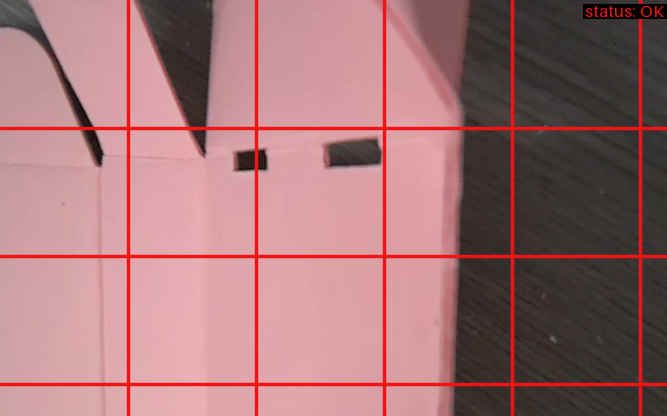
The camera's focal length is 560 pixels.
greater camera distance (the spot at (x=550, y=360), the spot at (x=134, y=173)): the spot at (x=134, y=173)
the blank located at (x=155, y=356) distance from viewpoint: 173mm
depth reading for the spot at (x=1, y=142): 207mm
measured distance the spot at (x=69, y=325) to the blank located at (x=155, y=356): 35mm
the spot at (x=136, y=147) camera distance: 178mm
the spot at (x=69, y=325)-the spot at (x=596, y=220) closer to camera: the spot at (x=596, y=220)
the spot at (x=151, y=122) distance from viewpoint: 173mm
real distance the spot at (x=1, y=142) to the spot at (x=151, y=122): 64mm
